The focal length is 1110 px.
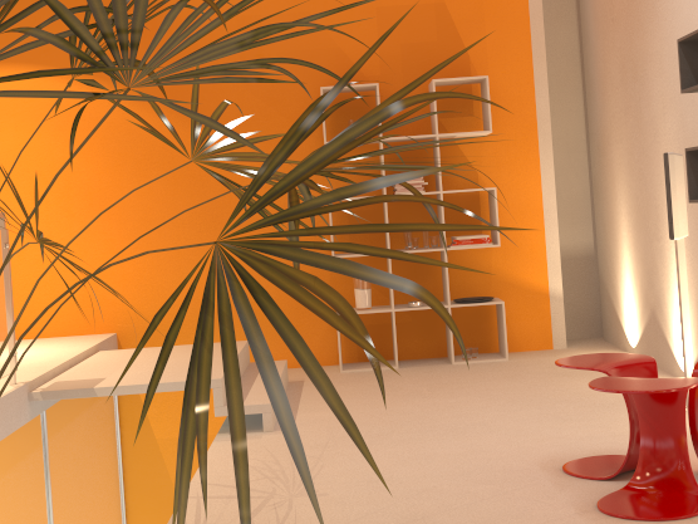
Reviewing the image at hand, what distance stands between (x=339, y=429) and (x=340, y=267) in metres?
4.03

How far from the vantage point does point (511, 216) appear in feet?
26.8

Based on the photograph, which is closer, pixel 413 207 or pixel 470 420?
pixel 470 420

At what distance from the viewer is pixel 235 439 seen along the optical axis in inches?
70.6

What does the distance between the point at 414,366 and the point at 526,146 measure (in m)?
1.81

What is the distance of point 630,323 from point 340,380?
2.03m

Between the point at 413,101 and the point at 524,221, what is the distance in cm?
634

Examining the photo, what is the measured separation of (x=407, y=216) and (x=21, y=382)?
128 inches

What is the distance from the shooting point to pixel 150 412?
8239mm

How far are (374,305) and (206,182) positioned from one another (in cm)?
153

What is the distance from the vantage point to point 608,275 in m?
8.21

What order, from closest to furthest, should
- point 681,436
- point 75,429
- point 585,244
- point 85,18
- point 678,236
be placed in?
1. point 85,18
2. point 681,436
3. point 678,236
4. point 75,429
5. point 585,244

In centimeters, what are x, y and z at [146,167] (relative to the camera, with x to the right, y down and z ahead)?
(-149, -69, 815)

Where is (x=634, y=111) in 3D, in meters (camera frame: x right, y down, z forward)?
(1.84, -0.97, 7.10)

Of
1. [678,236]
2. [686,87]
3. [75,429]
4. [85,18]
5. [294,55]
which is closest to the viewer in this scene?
[85,18]

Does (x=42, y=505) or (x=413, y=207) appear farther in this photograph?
(x=413, y=207)

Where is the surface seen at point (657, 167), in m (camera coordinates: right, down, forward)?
(1.87, -0.57, 6.70)

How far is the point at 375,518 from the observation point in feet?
13.7

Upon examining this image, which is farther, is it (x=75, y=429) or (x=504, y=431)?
(x=75, y=429)

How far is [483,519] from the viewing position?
13.3 ft

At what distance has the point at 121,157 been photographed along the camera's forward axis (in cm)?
814

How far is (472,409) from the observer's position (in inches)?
242

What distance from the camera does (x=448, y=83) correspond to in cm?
794
